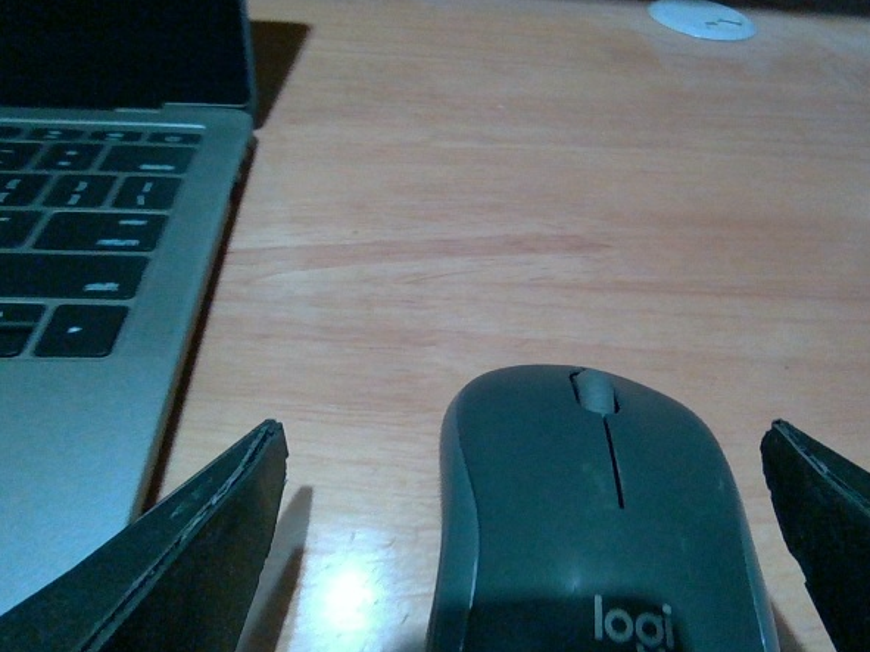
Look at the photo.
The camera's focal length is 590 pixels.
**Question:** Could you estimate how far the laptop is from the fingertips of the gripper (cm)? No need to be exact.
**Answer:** About 13 centimeters

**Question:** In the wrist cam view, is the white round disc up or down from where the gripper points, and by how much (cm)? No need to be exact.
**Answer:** 5 centimeters up

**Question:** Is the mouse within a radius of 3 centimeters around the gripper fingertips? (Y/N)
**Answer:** Y

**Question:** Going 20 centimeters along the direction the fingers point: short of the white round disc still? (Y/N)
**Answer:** Y

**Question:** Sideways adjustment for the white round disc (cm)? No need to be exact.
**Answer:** 14 centimeters to the right

